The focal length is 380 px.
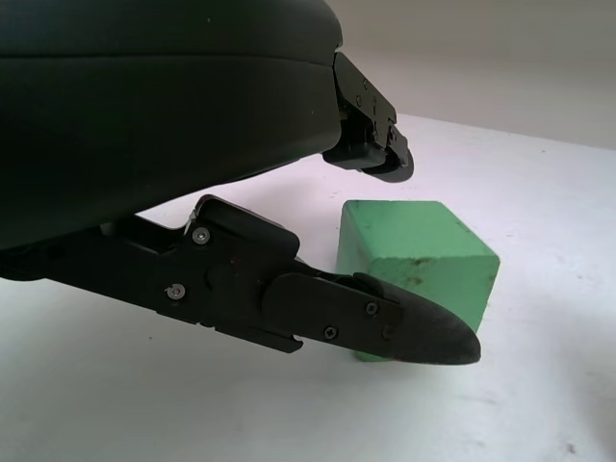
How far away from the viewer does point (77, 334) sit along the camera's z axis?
16.8 cm

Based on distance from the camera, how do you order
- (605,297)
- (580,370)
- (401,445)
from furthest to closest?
(605,297) > (580,370) > (401,445)

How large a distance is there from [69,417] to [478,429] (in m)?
0.148

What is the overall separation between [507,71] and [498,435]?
51.5 cm

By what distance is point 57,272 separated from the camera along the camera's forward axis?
72mm

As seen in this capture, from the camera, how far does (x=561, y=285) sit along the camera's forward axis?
0.223m

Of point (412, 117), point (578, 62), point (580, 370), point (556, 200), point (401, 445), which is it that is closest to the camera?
point (401, 445)

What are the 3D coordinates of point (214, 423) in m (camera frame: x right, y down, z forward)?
(-0.033, 0.069, 0.133)

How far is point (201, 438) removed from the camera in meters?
0.128

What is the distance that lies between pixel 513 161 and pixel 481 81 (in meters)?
0.170

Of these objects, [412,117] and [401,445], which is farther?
[412,117]

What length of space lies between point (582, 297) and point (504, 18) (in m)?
0.431

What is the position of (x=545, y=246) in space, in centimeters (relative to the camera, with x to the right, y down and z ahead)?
(16.6, 1.4, 26.1)

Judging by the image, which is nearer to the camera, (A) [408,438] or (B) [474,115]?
(A) [408,438]

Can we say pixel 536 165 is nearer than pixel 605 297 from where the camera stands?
No

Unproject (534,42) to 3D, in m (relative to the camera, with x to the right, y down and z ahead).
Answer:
(0.294, -0.239, 0.483)

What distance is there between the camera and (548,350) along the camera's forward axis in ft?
0.573

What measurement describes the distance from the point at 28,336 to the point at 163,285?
0.434 feet

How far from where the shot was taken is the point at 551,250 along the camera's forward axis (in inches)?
10.10

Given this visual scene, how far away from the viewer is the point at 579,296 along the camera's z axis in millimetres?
214

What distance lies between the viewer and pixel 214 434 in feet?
0.424

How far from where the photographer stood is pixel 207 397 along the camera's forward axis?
14.2cm

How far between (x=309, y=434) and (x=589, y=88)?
54.6 centimetres
